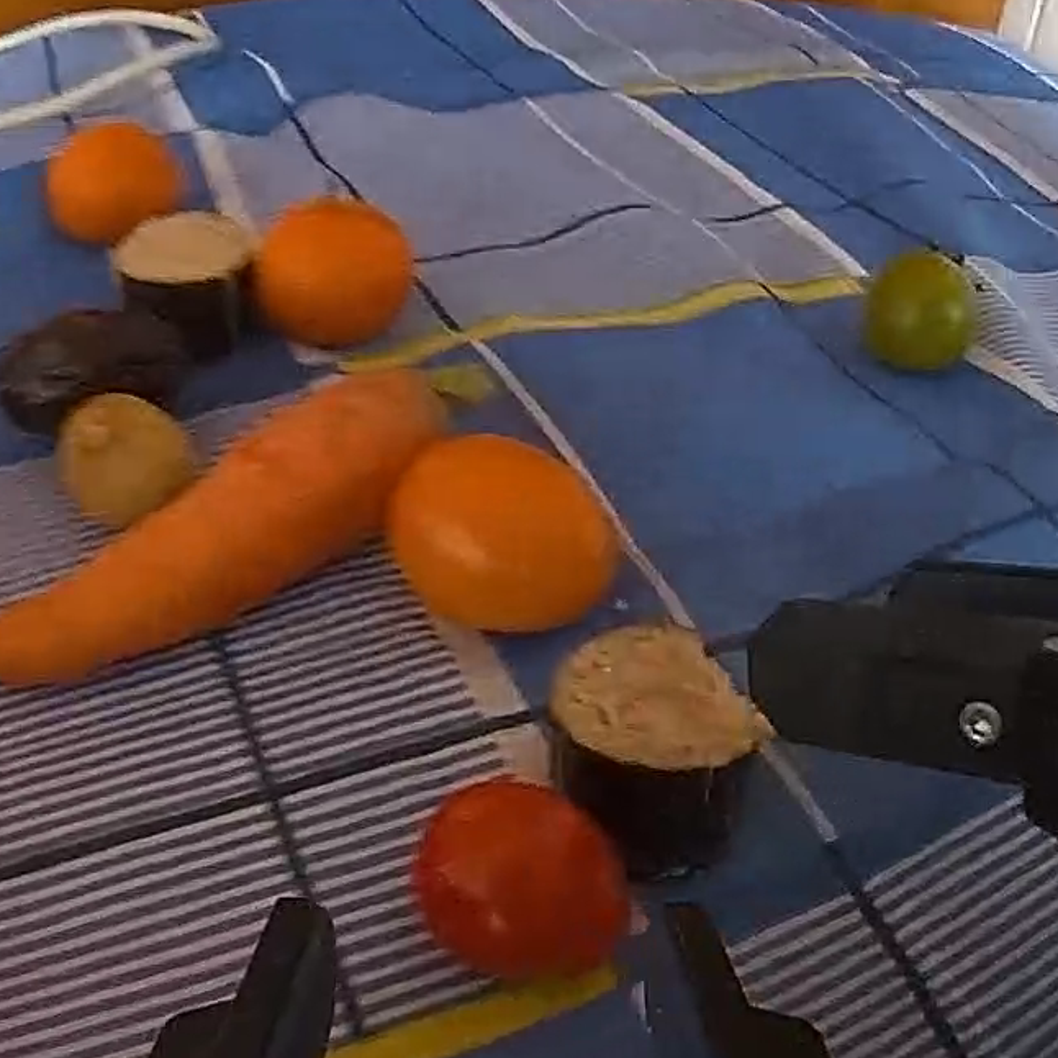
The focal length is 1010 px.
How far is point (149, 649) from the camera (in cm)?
17.0
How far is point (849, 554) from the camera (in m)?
0.193
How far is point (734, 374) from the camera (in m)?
0.233
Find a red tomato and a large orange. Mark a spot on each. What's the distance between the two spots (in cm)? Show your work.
Red tomato: pixel (519, 877), depth ~ 12.5 cm
Large orange: pixel (503, 533), depth ~ 16.4 cm
Offset across the image ~ 4.8 cm
Depth offset = 16.4 - 12.5 = 3.9 cm
Total distance = sqrt(offset across the image**2 + depth offset**2) = sqrt(4.8**2 + 3.9**2) = 6.2 cm
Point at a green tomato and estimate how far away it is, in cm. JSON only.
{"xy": [924, 311], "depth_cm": 22.9}
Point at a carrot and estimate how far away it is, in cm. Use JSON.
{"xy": [217, 538], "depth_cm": 16.6}
